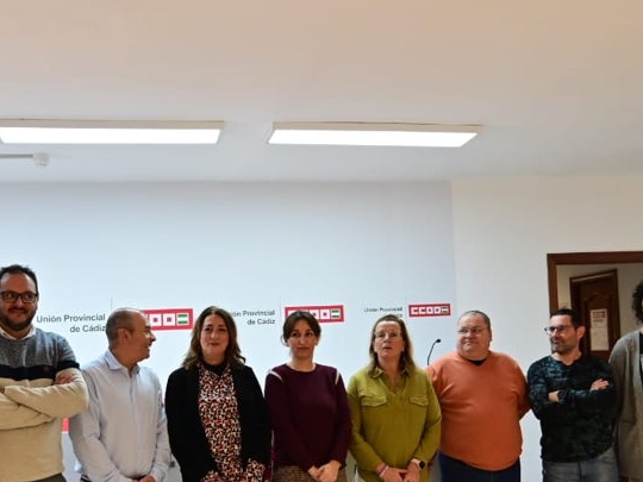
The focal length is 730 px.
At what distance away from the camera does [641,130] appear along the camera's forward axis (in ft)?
15.5

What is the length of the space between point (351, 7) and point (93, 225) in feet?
9.88

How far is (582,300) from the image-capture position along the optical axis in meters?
7.56

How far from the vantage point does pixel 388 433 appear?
3.33 m

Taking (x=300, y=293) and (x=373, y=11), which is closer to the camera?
(x=373, y=11)

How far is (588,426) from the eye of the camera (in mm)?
3588

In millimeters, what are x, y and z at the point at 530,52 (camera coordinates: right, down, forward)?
(887, -795, 3386)

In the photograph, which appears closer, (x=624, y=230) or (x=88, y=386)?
(x=88, y=386)

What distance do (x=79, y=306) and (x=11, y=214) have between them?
31.6 inches

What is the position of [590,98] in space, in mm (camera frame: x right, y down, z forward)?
(1374, -719, 4064)

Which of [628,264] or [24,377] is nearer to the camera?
[24,377]

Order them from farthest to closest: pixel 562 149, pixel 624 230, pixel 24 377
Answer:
pixel 624 230, pixel 562 149, pixel 24 377

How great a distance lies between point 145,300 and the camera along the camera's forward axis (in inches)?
204

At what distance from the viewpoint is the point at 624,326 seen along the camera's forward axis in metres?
7.32

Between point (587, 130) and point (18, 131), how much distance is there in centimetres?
330

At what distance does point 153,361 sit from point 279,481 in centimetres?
219

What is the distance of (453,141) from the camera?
4.64m

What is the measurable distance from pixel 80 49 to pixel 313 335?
1.55 m

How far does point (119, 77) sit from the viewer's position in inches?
132

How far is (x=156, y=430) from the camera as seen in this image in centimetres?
302

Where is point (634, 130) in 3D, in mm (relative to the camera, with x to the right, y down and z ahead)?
(1862, -642, 4727)

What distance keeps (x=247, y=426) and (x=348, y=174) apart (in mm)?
2762

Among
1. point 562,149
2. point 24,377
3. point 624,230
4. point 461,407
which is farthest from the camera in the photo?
point 624,230
